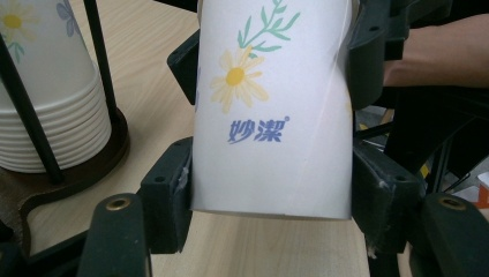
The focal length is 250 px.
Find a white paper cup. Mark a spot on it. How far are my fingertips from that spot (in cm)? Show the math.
Where the fingertips would meet: pixel (266, 155), depth ≈ 11.4 cm
White paper cup: pixel (272, 159), depth ≈ 6.0 cm
Ahead = object depth - fingertip depth = 6.0 - 11.4 = -5.4 cm
Right of the fingertips ≈ -0.3 cm
Down from the fingertips ≈ -0.2 cm
Straight-line distance = √(ahead² + right² + down²) = √((-5.4)² + (-0.3)² + (-0.2)²) = 5.4 cm
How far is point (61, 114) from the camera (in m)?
0.141
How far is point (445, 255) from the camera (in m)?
0.049
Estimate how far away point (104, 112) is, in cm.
17.8
